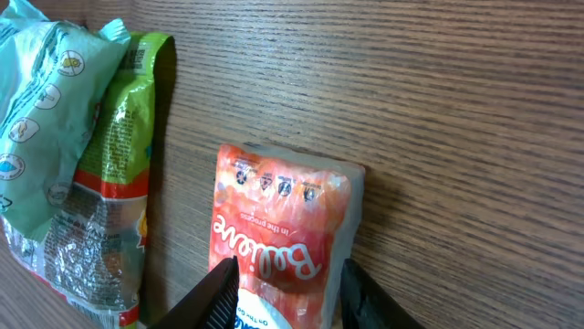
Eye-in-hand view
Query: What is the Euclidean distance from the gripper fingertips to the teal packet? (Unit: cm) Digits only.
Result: 14.6
